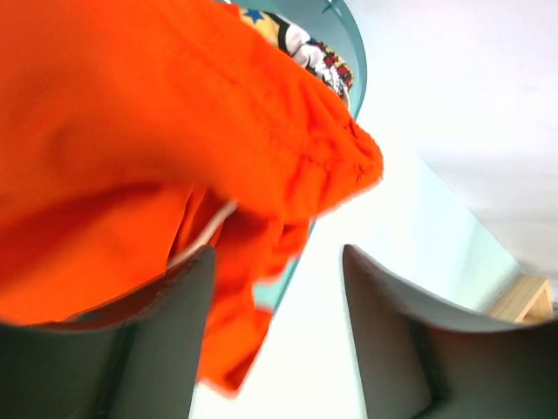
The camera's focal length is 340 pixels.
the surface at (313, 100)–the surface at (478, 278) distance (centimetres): 57.5
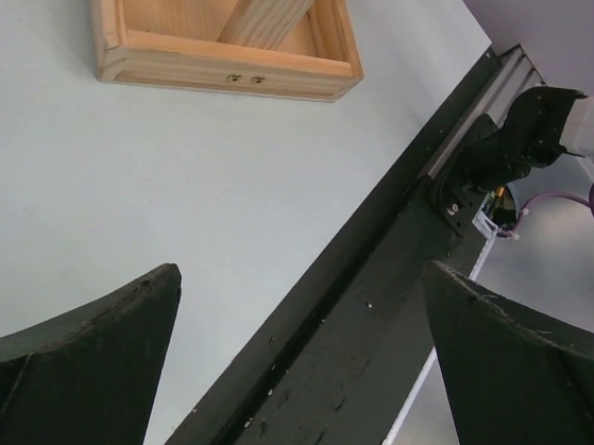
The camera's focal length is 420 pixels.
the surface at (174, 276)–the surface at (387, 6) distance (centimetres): 53.7
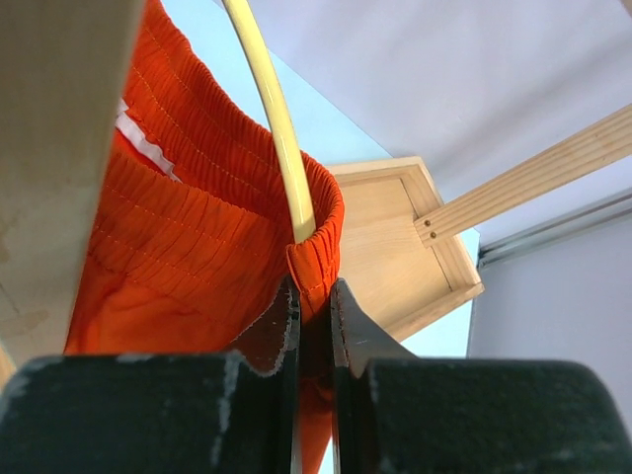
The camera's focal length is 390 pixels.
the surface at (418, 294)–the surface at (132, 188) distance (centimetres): 46.4
